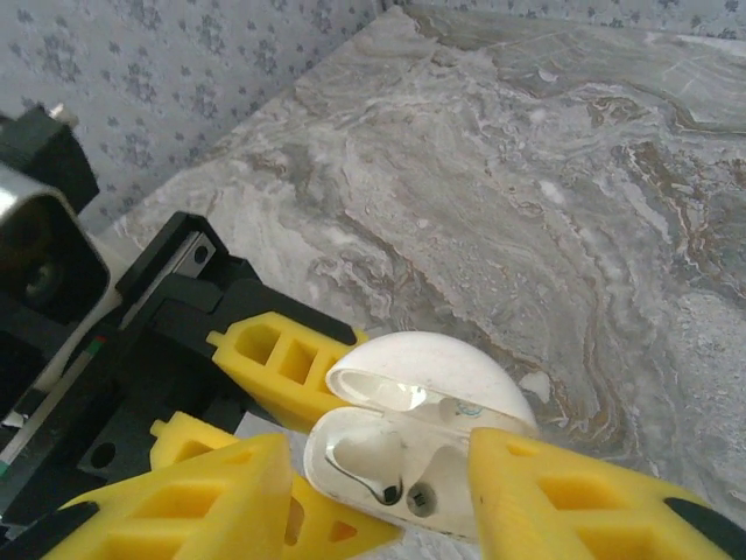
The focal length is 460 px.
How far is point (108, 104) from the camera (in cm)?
56.4
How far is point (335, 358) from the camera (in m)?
0.124
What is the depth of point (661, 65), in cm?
44.9
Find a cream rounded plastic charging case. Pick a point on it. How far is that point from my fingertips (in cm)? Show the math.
Where the fingertips would meet: pixel (379, 453), depth ≈ 9.3 cm
Cream rounded plastic charging case: pixel (385, 455), depth ≈ 10.0 cm
Forward = object depth − fingertip depth = 10.0 − 9.3 = 0.7 cm
Right of the fingertips ≈ 0.1 cm
Down from the fingertips ≈ 0.3 cm
Total distance = √(forward² + right² + down²) = √(0.7² + 0.1² + 0.3²) = 0.8 cm
